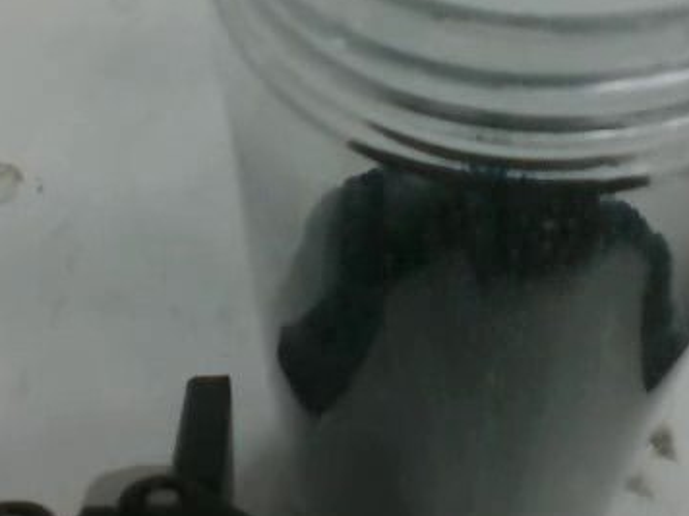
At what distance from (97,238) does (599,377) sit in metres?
0.125

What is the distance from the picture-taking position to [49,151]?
1.005ft

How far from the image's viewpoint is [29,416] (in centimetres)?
26.8

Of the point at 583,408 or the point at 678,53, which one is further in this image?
the point at 678,53

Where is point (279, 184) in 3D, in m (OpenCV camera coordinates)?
(-0.016, -0.019, 0.293)

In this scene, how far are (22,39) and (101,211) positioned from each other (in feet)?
0.215

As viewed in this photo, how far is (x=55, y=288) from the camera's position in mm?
285

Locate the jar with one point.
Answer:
(525, 163)

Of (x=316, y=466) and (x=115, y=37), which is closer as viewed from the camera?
(x=316, y=466)

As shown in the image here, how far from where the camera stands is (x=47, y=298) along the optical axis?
0.931 ft

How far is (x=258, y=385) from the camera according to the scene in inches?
10.57

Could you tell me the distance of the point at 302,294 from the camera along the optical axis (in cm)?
27.6

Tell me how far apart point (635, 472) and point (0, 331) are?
14.9 cm

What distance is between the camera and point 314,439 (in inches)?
10.27

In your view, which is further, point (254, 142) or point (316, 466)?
point (254, 142)

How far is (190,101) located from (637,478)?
5.85 inches

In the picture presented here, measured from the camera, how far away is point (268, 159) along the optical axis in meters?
0.298

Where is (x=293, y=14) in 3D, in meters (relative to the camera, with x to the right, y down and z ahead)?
(-0.014, -0.065, 0.310)
